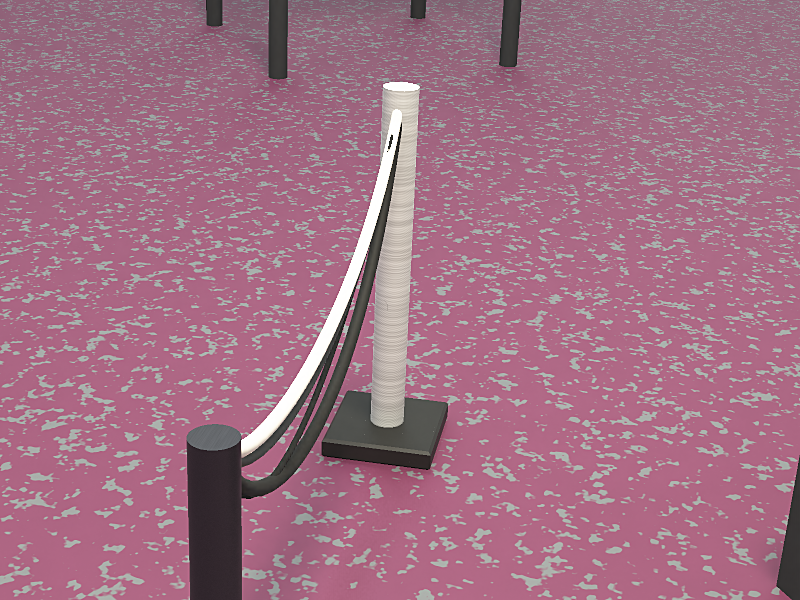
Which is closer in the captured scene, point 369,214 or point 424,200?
point 369,214

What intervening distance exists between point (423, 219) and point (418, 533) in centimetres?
61.7

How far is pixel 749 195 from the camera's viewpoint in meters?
1.583

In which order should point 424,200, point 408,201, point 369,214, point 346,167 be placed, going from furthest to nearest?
point 346,167, point 424,200, point 408,201, point 369,214

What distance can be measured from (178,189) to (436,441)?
0.640 metres

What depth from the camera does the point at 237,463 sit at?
55.4 cm

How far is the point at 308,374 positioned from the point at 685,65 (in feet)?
5.354

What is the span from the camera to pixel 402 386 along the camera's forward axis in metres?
0.985

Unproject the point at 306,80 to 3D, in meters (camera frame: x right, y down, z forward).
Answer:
(-0.139, -0.325, 2.002)

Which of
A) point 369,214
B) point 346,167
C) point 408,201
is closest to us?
point 369,214

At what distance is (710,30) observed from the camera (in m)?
2.471

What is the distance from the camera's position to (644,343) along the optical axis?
1.185 metres

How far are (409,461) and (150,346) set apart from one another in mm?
287

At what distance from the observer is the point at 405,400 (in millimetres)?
1033

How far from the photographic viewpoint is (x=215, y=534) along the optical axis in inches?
22.04

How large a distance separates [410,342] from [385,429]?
0.615 feet

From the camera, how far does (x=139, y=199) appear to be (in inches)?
58.29

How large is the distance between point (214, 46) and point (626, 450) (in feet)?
4.496

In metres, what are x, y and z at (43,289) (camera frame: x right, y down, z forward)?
(-0.327, -0.010, 1.240)

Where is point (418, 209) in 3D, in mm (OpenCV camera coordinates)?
(20, -100, 1489)

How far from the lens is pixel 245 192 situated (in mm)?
1517

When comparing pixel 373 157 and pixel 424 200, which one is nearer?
pixel 424 200
